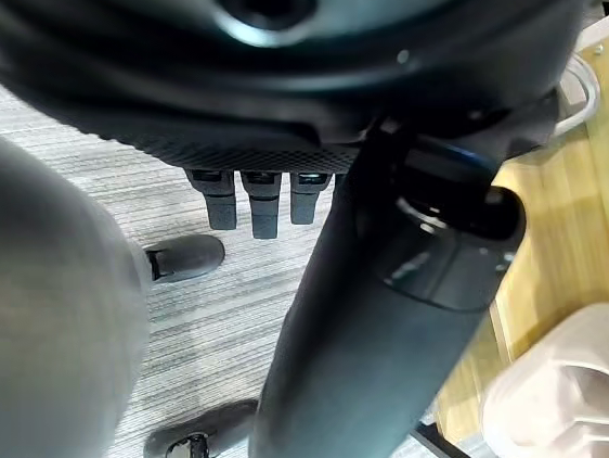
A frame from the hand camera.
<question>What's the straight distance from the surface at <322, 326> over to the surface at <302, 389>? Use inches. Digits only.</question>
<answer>0.8</answer>
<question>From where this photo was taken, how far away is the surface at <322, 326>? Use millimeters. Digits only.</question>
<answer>74</answer>
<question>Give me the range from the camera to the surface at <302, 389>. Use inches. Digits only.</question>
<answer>3.2</answer>
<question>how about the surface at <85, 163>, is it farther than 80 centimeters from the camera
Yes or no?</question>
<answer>no</answer>
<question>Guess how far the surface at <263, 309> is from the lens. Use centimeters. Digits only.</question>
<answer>57.2</answer>
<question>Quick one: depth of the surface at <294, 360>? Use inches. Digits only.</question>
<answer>3.3</answer>
